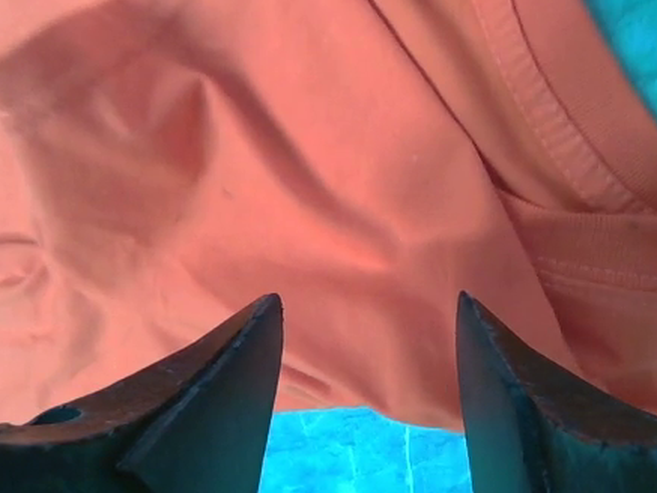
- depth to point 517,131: 15.8 centimeters
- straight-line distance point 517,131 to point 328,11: 6.6 centimeters
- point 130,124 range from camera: 18.7 centimeters
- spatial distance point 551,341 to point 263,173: 10.2 centimeters
